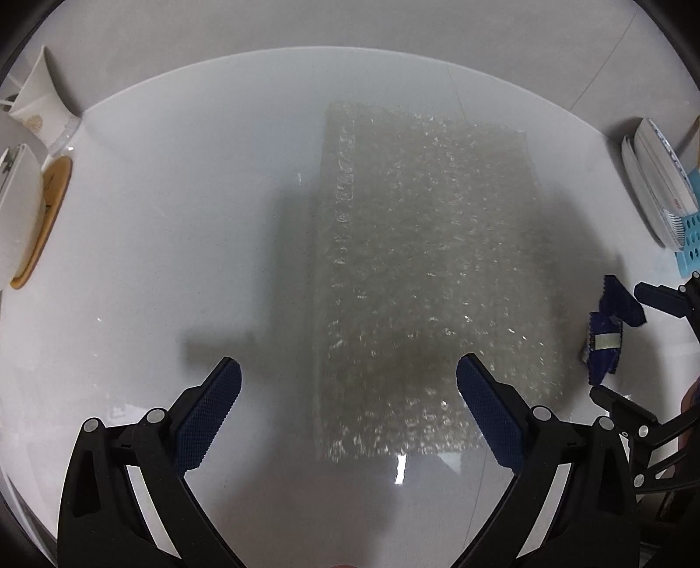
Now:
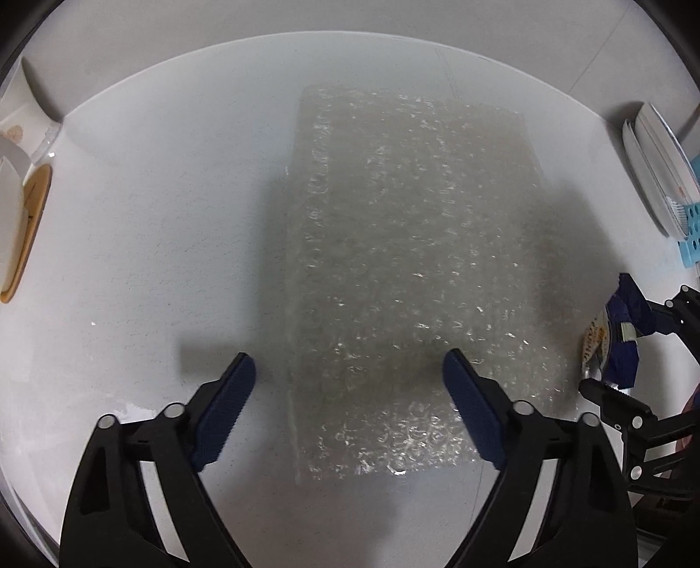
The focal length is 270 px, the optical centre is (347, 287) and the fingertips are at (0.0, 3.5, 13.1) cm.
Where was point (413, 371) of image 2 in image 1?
[424, 359]
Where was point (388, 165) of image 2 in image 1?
[404, 177]
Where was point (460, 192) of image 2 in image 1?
[467, 203]
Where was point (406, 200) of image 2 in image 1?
[420, 209]
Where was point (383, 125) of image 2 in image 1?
[400, 141]
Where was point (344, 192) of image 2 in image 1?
[366, 199]
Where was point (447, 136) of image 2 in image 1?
[456, 153]
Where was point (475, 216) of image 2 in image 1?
[479, 225]
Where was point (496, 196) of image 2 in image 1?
[499, 208]
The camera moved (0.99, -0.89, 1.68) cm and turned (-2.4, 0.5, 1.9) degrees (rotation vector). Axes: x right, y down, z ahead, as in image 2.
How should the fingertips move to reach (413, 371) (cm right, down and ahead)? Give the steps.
In image 1: (424, 359)
Lens distortion: small
Corrected for the turn = (424, 359) rotated by (2.4, -0.5, -1.9) degrees = (423, 344)
Shift in y = 344 - 371 = -27 px
Pixels from centre = 344 - 287 = 57 px
Depth = (focal length * move down - pixels from centre * move ahead) / shift = (270 * (-0.89) - 57 * 1.68) / (-27) = (-240.3 - 95.76) / (-27) = -336.06 / (-27) = 12.4 cm
Right of the camera: about 3.2 cm
Down from the camera: about 4.1 cm
Offset = (right, down, depth) - fingertips = (3.2, 4.1, 12.4) - (0.0, 3.5, 13.1) = (3.2, 0.6, -0.7) cm
Between the fingers? maybe
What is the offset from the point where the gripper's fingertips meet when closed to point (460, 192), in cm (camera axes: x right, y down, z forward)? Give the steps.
In image 1: (467, 203)
Lens distortion: too large to triangulate
Estimated depth: about 14.0 cm
Right of the camera: about 6.6 cm
Down from the camera: about -5.5 cm
Offset = (right, down, depth) - fingertips = (6.6, -5.5, 14.0) - (0.0, 3.5, 13.1) = (6.6, -9.0, 0.9) cm
Between the fingers? no
